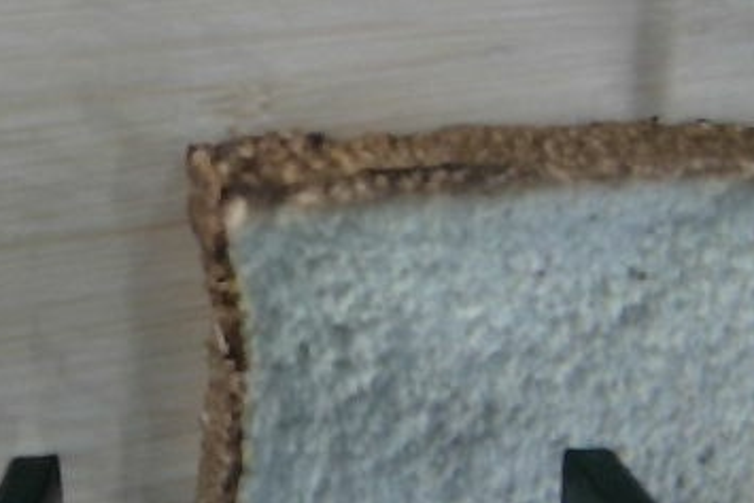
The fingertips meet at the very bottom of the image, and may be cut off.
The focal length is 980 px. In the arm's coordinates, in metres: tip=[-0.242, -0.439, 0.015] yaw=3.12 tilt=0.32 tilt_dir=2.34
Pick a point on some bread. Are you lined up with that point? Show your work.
Bread: pixel (506, 410)
Spot straight below the gripper: (308, 493)
Offset right in the image ≈ 0.030 m
Offset up in the image ≈ 0.017 m
Image right, in the arm's axes = (cos(yaw), sin(yaw)) = (cos(3.12), sin(3.12)) = (-1.000, 0.022)
Image up, in the arm's axes = (-sin(yaw), cos(yaw)) = (-0.022, -1.000)
Move = offset right × image right + offset up × image up = 0.030 × (-1.000, 0.022) + 0.017 × (-0.022, -1.000) = (-0.030, -0.016) m
Target = tip + move = (-0.242, -0.439) + (-0.030, -0.016) = (-0.272, -0.455) m
Distance to move = √((-0.030)² + (-0.016)²) = 0.034 m
Lined up (within 0.02 m)? 0.034 ≥ 0.02, so no
